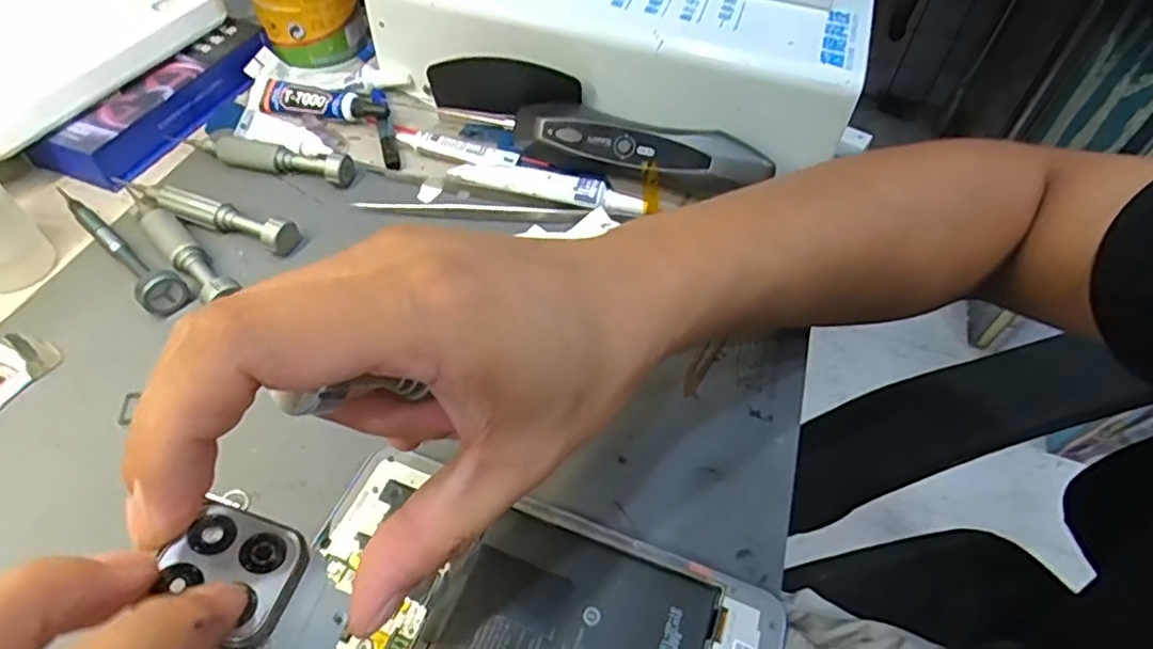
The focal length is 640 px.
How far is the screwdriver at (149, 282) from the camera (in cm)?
31.0
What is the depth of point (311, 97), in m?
0.382
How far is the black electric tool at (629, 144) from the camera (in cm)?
35.2
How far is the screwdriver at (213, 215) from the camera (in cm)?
32.4
